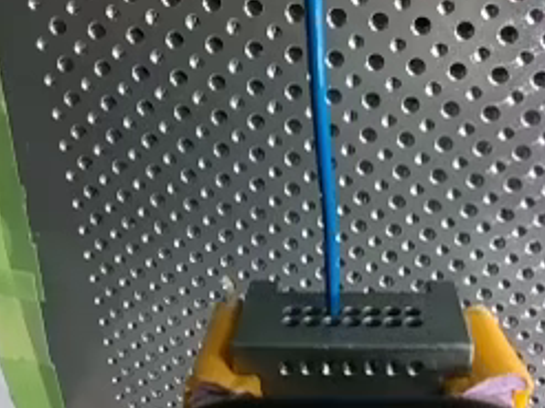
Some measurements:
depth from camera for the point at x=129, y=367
501 millimeters.
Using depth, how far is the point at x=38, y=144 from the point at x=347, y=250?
187 millimeters.
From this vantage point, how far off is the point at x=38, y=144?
397 millimeters.
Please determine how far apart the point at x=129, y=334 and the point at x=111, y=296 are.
35 millimeters.
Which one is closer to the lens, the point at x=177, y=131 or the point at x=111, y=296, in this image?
The point at x=177, y=131.
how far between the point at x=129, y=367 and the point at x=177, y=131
212 millimeters.
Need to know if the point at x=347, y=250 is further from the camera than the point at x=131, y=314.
No.
